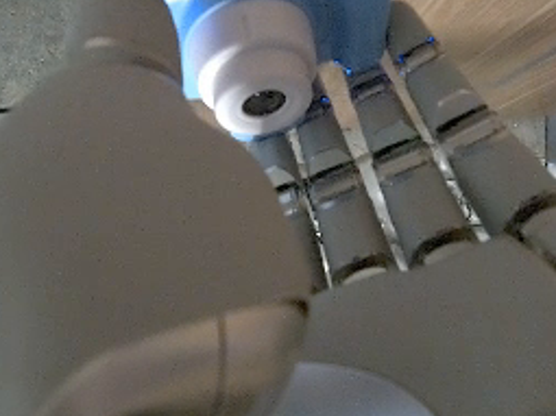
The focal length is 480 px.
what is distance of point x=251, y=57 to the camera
5 inches
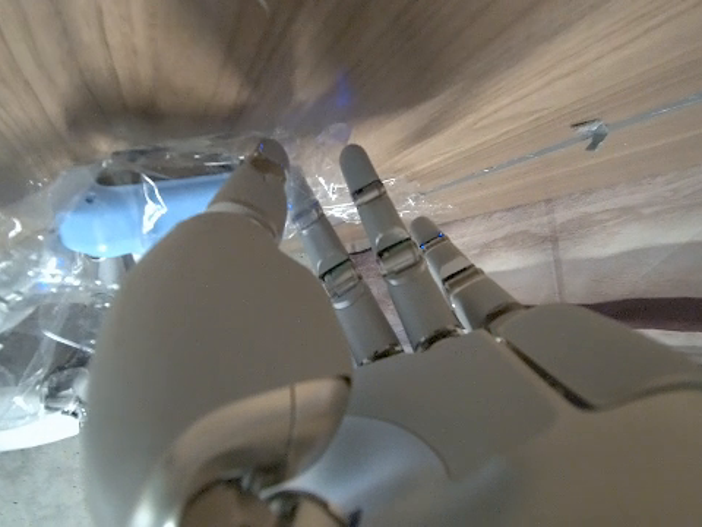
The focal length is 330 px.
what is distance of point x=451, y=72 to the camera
5 inches
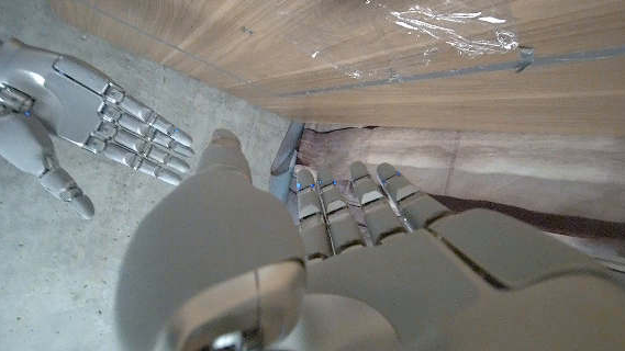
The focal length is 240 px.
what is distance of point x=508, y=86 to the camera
14 inches
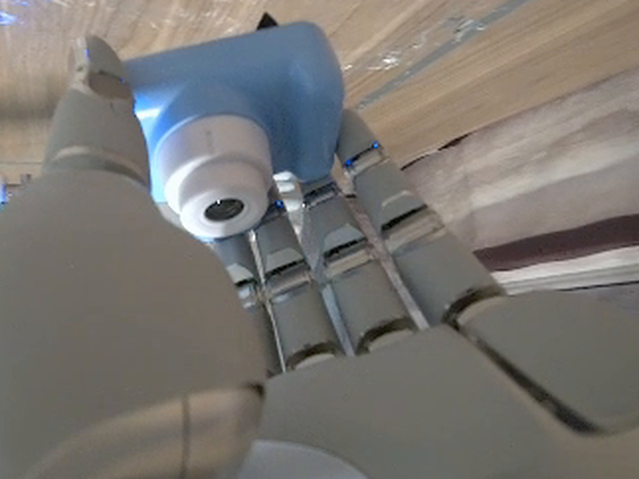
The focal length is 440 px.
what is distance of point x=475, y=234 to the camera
29 inches
